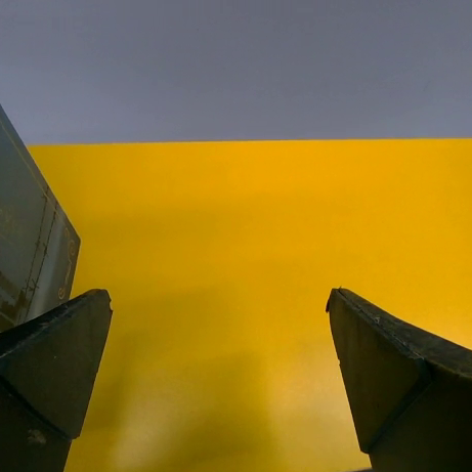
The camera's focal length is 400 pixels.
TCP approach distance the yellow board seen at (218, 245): 6.1 cm
